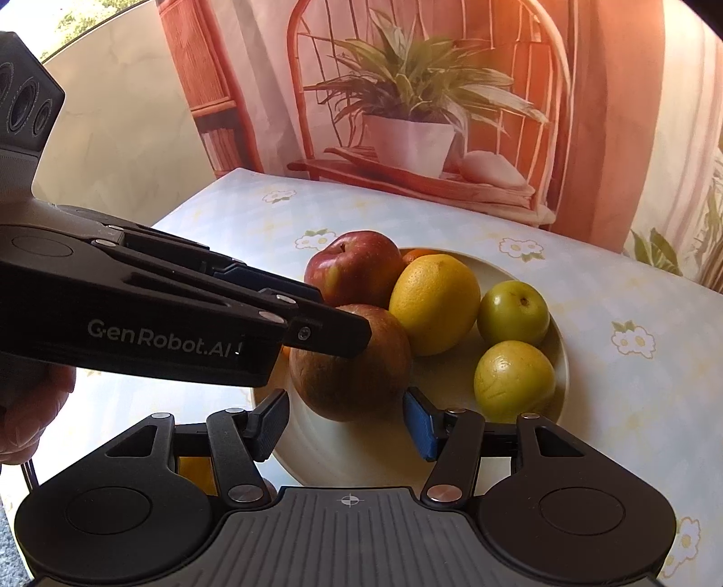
Point (161, 398): less than 13 cm from camera? True or false?
false
what's the real distance point (518, 173) to point (161, 398)
(Unit: centimeters)
About 46.2 cm apart.
So how far is point (309, 184) from point (341, 464) (centimeters)?
It's about 38.5 cm.
